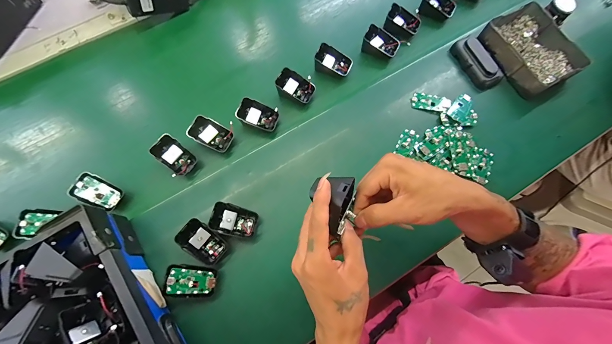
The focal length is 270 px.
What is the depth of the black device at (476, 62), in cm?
50.3
